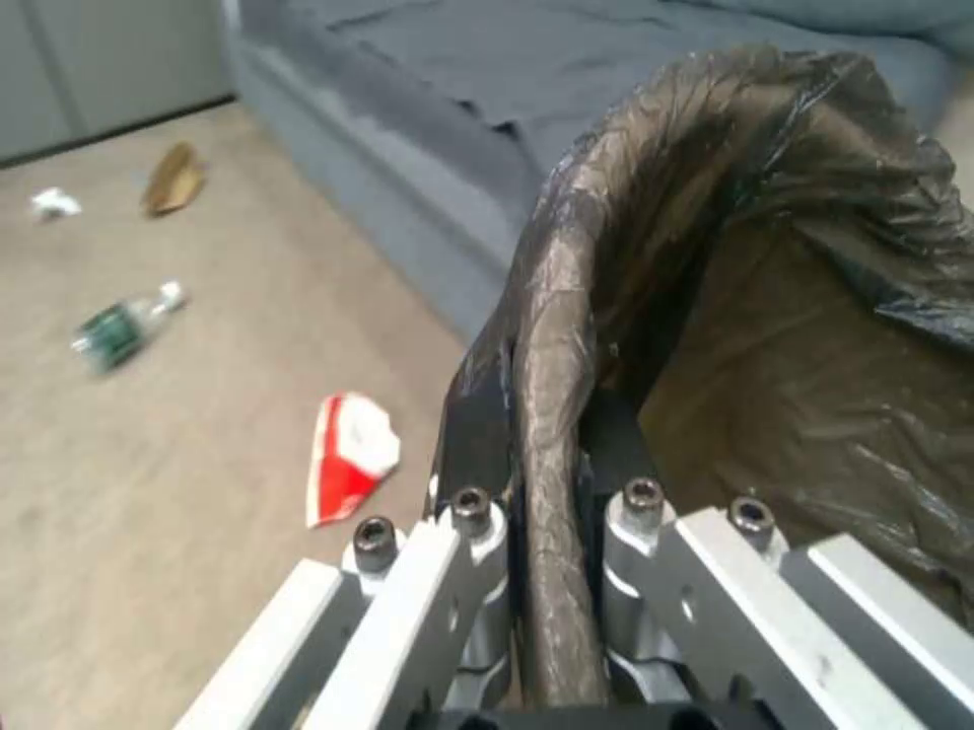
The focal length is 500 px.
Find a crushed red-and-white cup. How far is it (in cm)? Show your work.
Pixel: (356, 442)
Opposite edges: (312, 457), (393, 468)
Size in pixels = √((393 - 312)² + (468 - 457)²) = 82 px
True size ≈ 10.7 cm
Depth = focal length · true size / size in pixels = 500 · 10.7 / 82 = 65.2 cm
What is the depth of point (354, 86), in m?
0.733
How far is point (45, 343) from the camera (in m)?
0.802
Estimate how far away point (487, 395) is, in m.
0.130
